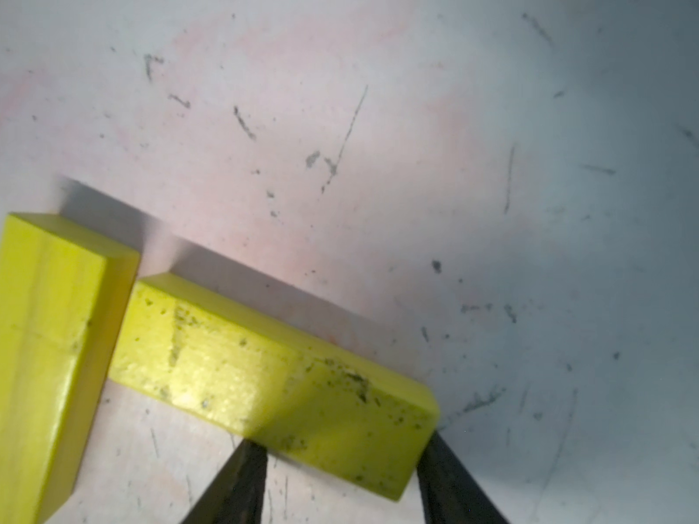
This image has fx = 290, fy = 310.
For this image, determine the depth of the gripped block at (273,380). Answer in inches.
3 in.

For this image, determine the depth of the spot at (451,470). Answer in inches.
3 in.

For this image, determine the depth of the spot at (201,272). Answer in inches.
4 in.

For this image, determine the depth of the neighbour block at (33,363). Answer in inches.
3 in.

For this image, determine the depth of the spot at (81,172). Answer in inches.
3 in.

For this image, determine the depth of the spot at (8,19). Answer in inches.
3 in.

